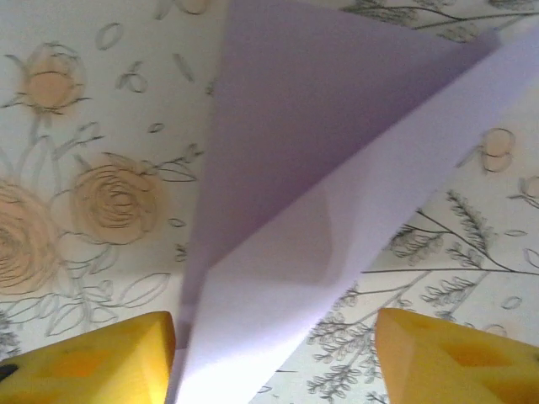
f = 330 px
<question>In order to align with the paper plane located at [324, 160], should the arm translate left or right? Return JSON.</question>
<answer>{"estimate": "right"}</answer>
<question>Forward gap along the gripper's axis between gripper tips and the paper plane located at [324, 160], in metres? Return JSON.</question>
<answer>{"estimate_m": 0.03}</answer>
